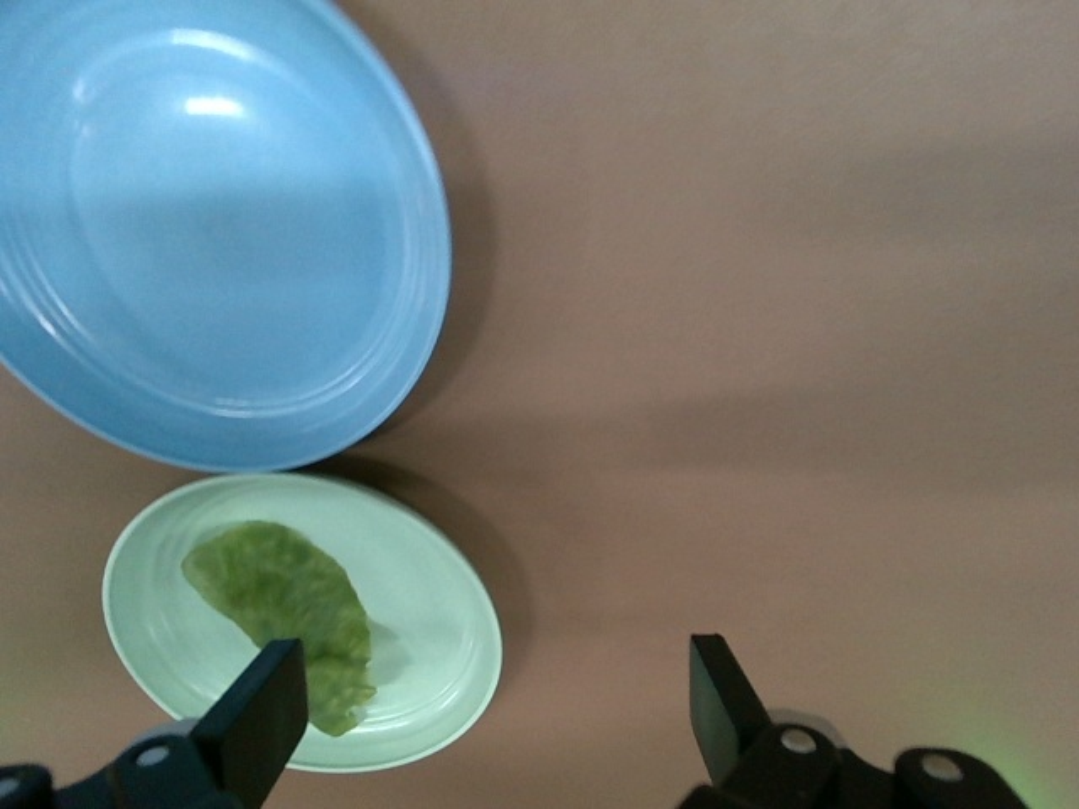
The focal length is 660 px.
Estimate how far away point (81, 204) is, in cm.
25.7
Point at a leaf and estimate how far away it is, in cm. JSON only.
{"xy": [285, 612], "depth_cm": 32.2}
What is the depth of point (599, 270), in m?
0.264
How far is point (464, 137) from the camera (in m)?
0.245
